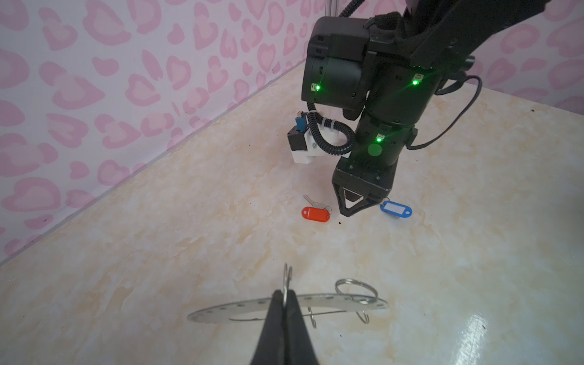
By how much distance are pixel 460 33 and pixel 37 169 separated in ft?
2.015

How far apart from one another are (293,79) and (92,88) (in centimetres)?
47.6

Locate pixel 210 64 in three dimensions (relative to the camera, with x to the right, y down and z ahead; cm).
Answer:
(-20.2, -27.3, 50.7)

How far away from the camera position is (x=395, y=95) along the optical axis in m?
0.196

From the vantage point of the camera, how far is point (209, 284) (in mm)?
316

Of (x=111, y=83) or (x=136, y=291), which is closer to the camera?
(x=136, y=291)

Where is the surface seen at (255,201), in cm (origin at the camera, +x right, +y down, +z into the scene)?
(-7.1, 3.5, 39.6)

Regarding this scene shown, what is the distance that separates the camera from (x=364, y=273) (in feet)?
1.027

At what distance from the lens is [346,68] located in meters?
0.194

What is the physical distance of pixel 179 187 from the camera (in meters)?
0.428

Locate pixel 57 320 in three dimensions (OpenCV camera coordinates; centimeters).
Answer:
(-35.4, 19.6, 29.7)

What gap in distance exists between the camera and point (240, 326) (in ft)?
0.924

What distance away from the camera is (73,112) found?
0.359 m

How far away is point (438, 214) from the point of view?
1.181 ft

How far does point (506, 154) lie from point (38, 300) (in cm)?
85.9

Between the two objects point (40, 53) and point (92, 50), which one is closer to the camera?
point (40, 53)

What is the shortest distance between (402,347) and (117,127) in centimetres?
60.3

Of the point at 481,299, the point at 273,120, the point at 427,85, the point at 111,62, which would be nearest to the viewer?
the point at 427,85

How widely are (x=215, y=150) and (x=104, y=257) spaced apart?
276 mm

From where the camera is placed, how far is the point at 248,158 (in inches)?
18.22

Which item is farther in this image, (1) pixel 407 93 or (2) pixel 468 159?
(2) pixel 468 159

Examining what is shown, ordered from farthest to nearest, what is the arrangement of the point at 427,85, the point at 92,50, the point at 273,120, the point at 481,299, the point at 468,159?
the point at 273,120 → the point at 468,159 → the point at 92,50 → the point at 481,299 → the point at 427,85
